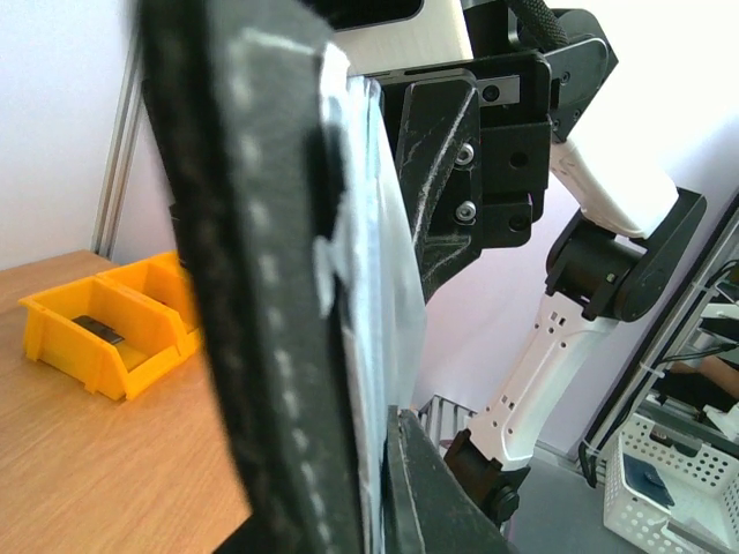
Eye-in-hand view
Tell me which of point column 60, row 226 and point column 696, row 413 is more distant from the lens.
Point column 696, row 413.
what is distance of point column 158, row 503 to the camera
46.3 centimetres.
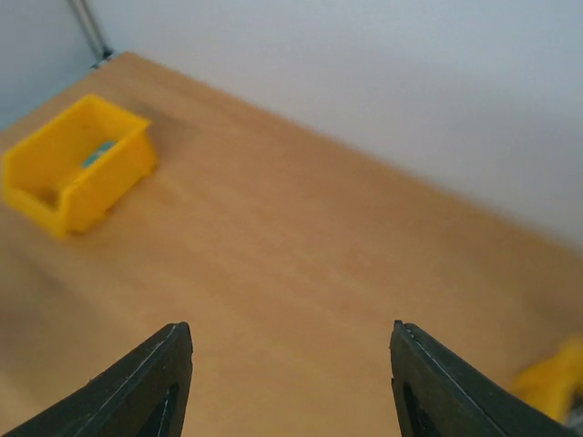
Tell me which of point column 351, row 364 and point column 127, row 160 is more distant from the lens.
Point column 127, row 160.
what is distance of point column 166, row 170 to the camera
52.7 centimetres.
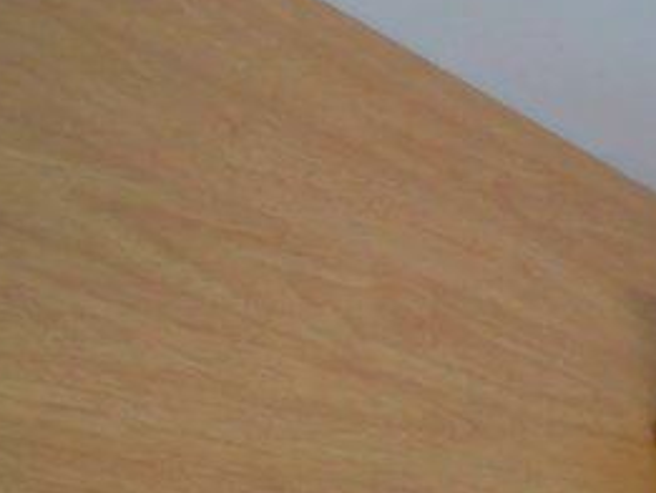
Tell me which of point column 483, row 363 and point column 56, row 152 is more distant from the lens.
Point column 483, row 363.
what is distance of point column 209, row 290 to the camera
40.3 centimetres.
